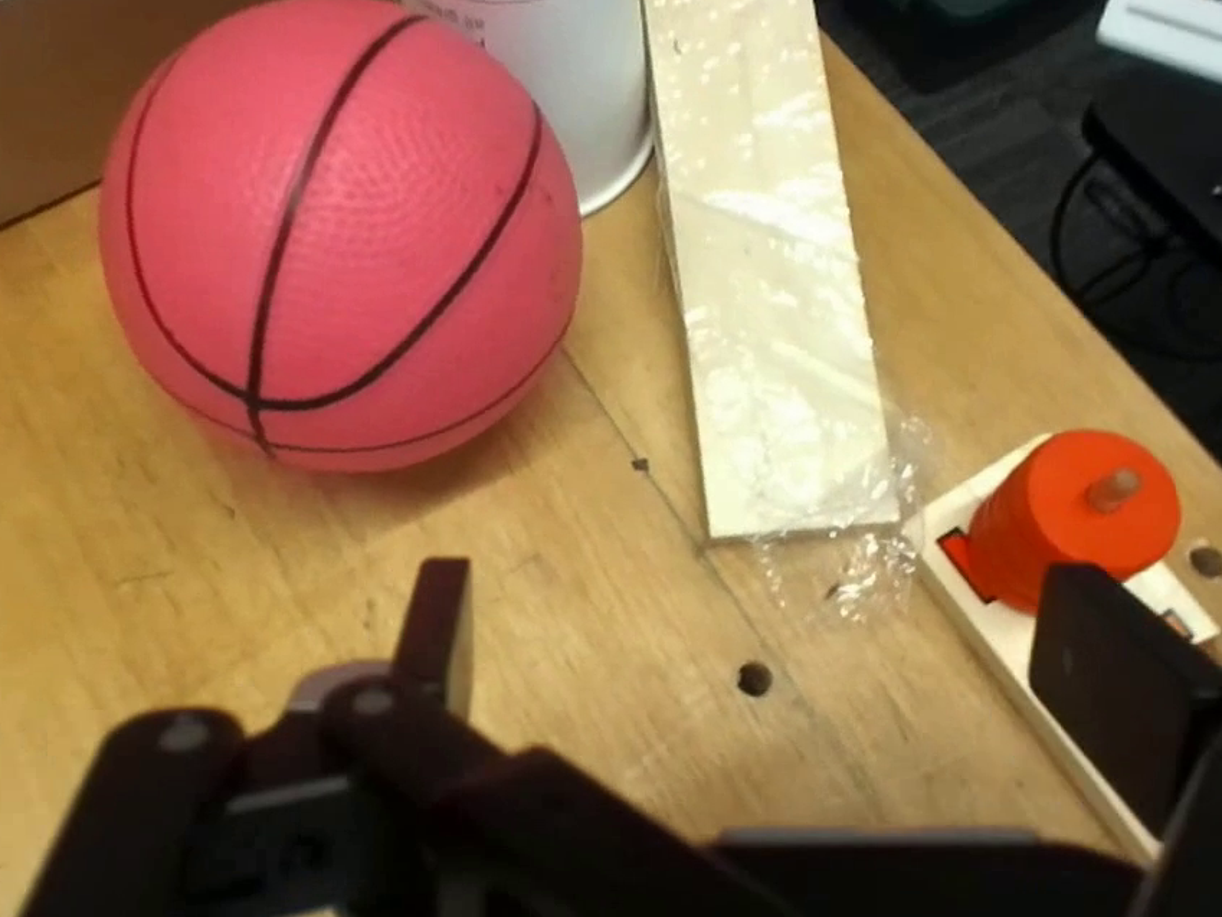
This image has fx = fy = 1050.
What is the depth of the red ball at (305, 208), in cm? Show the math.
Real size ≈ 11.1 cm
Edges: (133, 100), (546, 359)
Apparent size = √((546 − 133)² + (359 − 100)²) = 487 px
Distance = focal length × real size ÷ apparent size = 1050 × 11.1 ÷ 487 = 23.9 cm
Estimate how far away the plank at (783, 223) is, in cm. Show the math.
Real size ≈ 5.3 cm
Edges: (674, 240), (850, 214)
Apparent size = √((850 − 674)² + (240 − 214)²) = 178 px
Distance = focal length × real size ÷ apparent size = 1050 × 5.3 ÷ 178 = 31.3 cm
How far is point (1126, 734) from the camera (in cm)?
13.7
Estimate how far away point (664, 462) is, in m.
0.315
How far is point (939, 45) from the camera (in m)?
1.380
